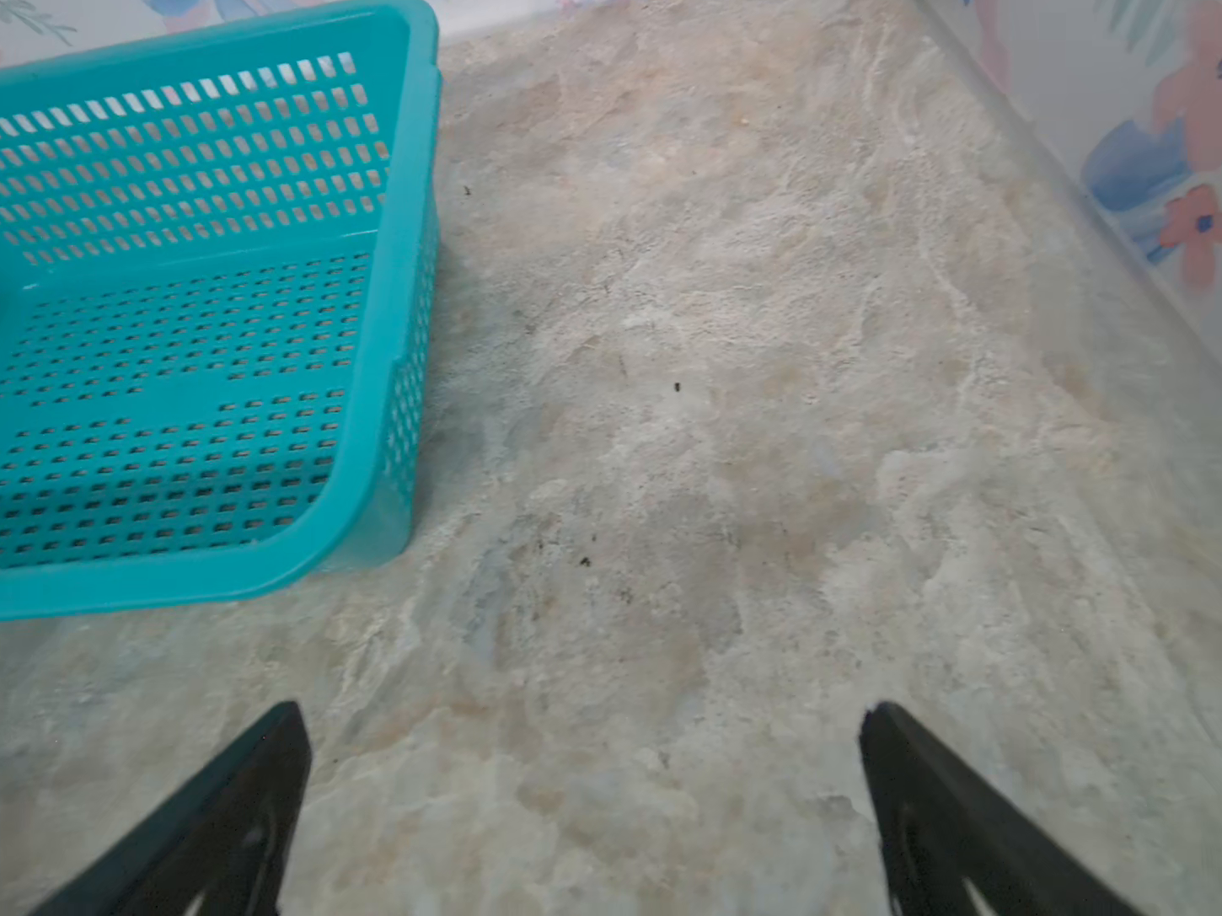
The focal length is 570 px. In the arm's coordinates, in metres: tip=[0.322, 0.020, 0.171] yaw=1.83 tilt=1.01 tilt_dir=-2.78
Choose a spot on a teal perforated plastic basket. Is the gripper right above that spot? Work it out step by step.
Teal perforated plastic basket: pixel (131, 236)
Where the gripper would land: (671, 759)
Error right in the image ≈ -0.337 m
Error up in the image ≈ 0.275 m
Image right, in the arm's axes = (cos(yaw), sin(yaw)) = (cos(1.83), sin(1.83)) = (-0.256, 0.967)
Image up, in the arm's axes = (-sin(yaw), cos(yaw)) = (-0.967, -0.256)
Move = error right × image right + error up × image up = -0.337 × (-0.256, 0.967) + 0.275 × (-0.967, -0.256) = (-0.180, -0.396) m
Goal = tip + move = (0.322, 0.020) + (-0.180, -0.396) = (0.142, -0.376) m
Distance to move = √((-0.180)² + (-0.396)²) = 0.435 m
Lined up (within 0.02 m)? 0.435 ≥ 0.02, so no
